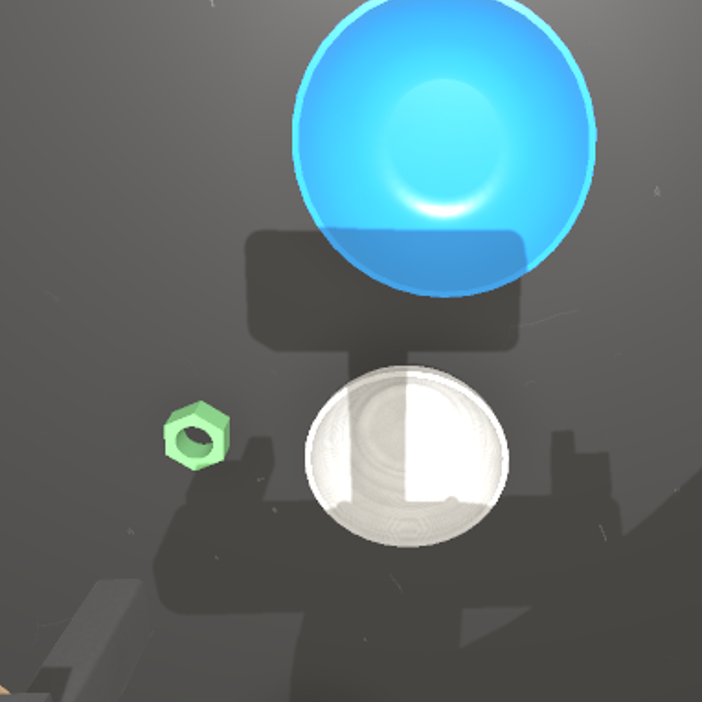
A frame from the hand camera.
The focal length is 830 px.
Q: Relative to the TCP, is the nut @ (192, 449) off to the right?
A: nope
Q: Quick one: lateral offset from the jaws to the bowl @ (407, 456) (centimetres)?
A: left by 2.7
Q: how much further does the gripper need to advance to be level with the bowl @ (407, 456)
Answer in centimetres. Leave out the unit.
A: 31.5
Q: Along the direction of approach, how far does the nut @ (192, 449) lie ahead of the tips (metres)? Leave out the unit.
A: 0.308
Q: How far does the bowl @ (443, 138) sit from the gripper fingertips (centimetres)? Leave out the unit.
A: 31.2
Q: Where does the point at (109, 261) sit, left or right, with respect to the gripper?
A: left
